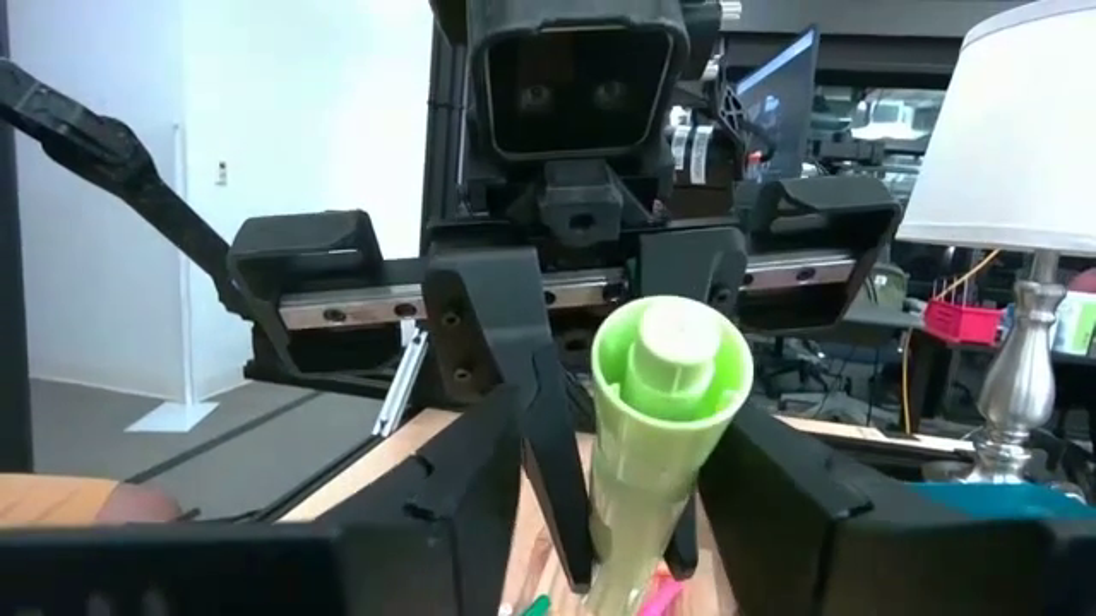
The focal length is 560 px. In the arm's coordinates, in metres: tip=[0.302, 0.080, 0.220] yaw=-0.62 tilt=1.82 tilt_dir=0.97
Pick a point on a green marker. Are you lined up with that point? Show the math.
Green marker: at (672, 360)
Going straight down, the gripper lands at: (598, 545)
Offset right in the image ≈ 0.001 m
Offset up in the image ≈ -0.044 m (as if seen from straight overhead; perspective puts the point's pixel above the landing spot)
Image right, in the arm's axes = (cos(yaw), sin(yaw)) = (cos(-0.62), sin(-0.62)) = (0.814, -0.581)
Image up, in the arm's axes = (-sin(yaw), cos(yaw)) = (0.581, 0.814)
Move = offset right × image right + offset up × image up = 0.001 × (0.814, -0.581) + (-0.044) × (0.581, 0.814) = (-0.025, -0.036) m
Goal = tip + move = (0.302, 0.080) + (-0.025, -0.036) = (0.277, 0.044) m
Length of the move = √((-0.025)² + (-0.036)²) = 0.044 m
Lined up (within 0.02 m)? 0.044 ≥ 0.02, so no
